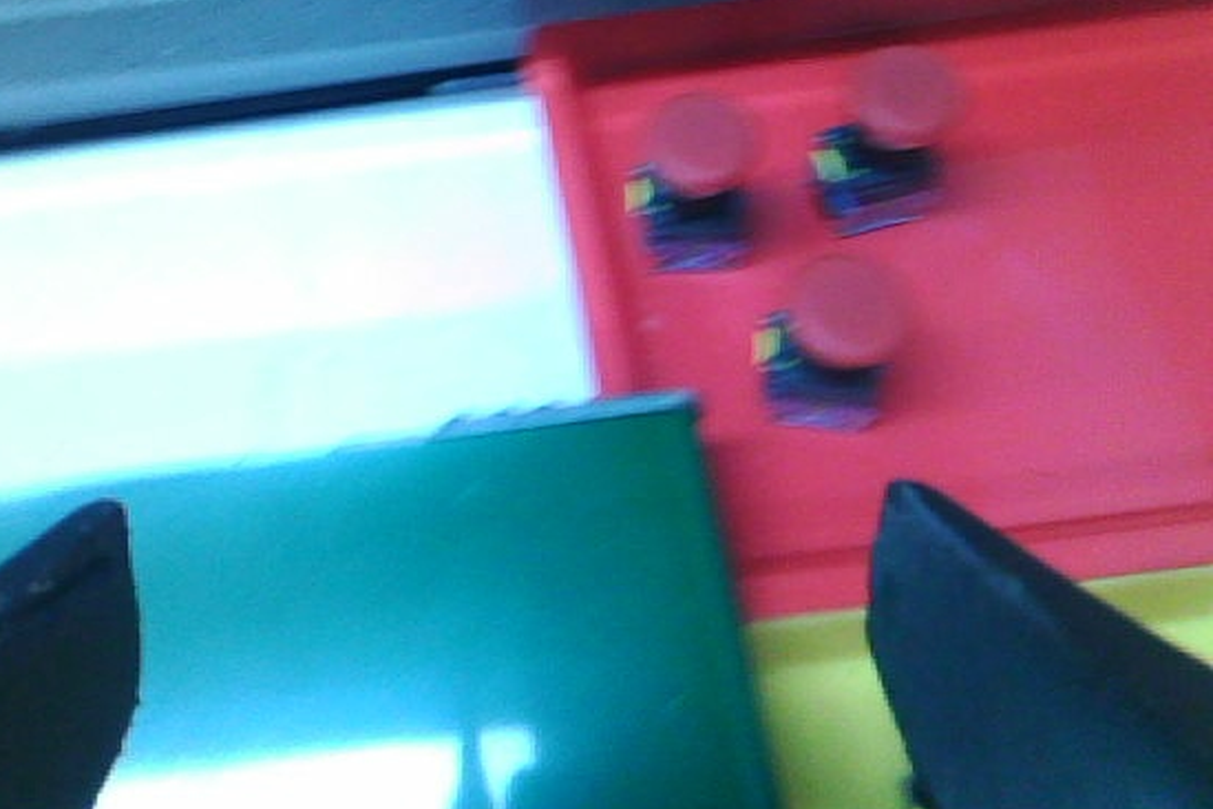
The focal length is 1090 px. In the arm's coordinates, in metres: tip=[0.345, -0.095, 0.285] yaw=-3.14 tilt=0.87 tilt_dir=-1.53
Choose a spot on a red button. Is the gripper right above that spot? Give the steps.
Red button: at (705, 142)
Where the gripper would land: (563, 764)
Error right in the image ≈ 0.055 m
Error up in the image ≈ 0.186 m
Image right, in the arm's axes = (cos(yaw), sin(yaw)) = (cos(-3.14), sin(-3.14)) = (-1.000, -0.002)
Image up, in the arm's axes = (-sin(yaw), cos(yaw)) = (0.002, -1.000)
Move = error right × image right + error up × image up = 0.055 × (-1.000, -0.002) + 0.186 × (0.002, -1.000) = (-0.055, -0.186) m
Target = tip + move = (0.345, -0.095) + (-0.055, -0.186) = (0.290, -0.281) m
Length of the move = √((-0.055)² + (-0.186)²) = 0.194 m
Lined up (within 0.02 m)? 0.194 ≥ 0.02, so no
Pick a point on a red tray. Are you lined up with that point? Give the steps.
Red tray: at (1048, 396)
Where the gripper would land: (563, 764)
Error right in the image ≈ 0.177 m
Error up in the image ≈ 0.123 m
Image right, in the arm's axes = (cos(yaw), sin(yaw)) = (cos(-3.14), sin(-3.14)) = (-1.000, -0.002)
Image up, in the arm's axes = (-sin(yaw), cos(yaw)) = (0.002, -1.000)
Move = error right × image right + error up × image up = 0.177 × (-1.000, -0.002) + 0.123 × (0.002, -1.000) = (-0.177, -0.123) m
Target = tip + move = (0.345, -0.095) + (-0.177, -0.123) = (0.168, -0.218) m
Length of the move = √((-0.177)² + (-0.123)²) = 0.216 m
Lined up (within 0.02 m)? 0.216 ≥ 0.02, so no
